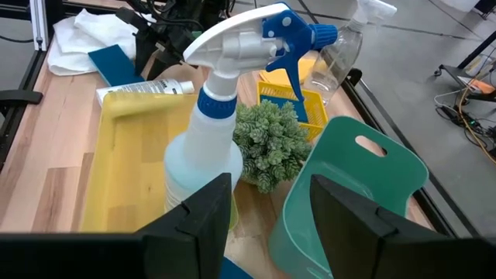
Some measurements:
quick one: does the teal basket seen at column 386, row 177 move right or left to get to the spray bottle seen at column 264, row 38? -> left
Image question: is the spray bottle seen at column 264, row 38 up or down from the teal basket seen at column 386, row 177? -> up
Would advancing the gripper 20 cm along its pointing direction carry the fingertips beyond the point level with the teal basket seen at column 386, row 177? Return a boolean. -> false
Which way does the spray bottle seen at column 264, row 38 need to move relative to the camera to reach the teal basket seen at column 386, row 177, farther or closer? -> farther
